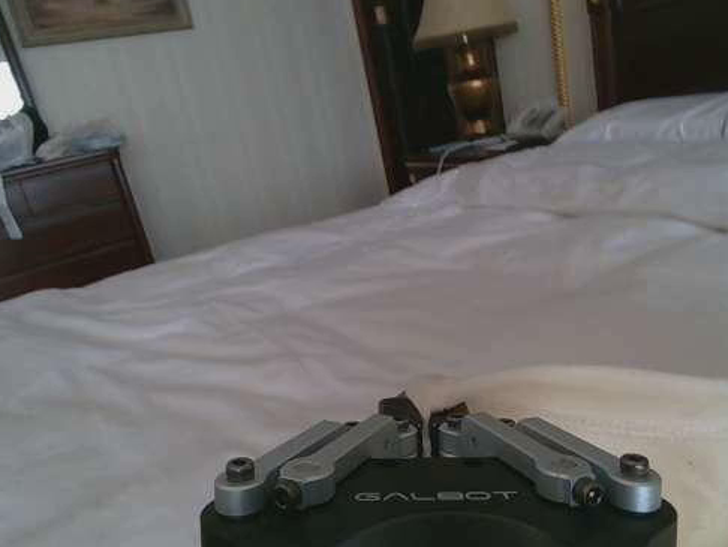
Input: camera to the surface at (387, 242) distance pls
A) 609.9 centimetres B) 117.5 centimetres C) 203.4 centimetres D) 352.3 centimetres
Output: B
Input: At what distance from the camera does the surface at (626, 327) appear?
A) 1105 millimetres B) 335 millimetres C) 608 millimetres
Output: C
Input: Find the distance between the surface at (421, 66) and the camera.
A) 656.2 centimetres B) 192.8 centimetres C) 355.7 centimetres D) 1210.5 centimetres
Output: C
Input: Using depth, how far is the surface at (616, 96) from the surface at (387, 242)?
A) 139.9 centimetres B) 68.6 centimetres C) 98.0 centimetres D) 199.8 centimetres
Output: A
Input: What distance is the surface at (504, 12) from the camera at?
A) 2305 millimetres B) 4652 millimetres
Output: A
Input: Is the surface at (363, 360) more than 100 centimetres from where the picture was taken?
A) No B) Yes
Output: A
